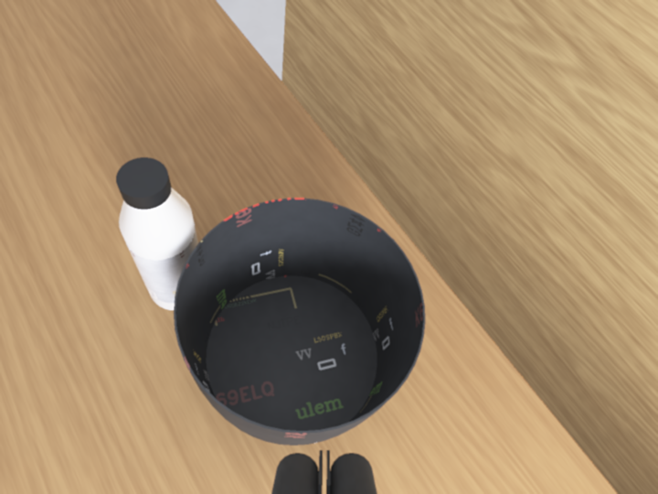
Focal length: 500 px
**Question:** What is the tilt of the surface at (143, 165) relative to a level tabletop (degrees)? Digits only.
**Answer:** 0

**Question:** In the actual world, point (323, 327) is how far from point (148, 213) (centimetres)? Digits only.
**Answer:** 18.0

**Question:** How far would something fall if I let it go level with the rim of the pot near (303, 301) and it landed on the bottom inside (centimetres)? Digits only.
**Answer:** 10.6

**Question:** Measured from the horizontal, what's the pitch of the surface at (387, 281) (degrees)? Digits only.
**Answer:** 86

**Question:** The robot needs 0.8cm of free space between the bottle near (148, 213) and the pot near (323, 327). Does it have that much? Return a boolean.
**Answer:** True

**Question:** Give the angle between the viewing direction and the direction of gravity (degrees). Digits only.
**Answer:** 30

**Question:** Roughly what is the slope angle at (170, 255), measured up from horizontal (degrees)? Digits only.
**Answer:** 90

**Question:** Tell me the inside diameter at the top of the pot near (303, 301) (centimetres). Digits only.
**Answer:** 15.7

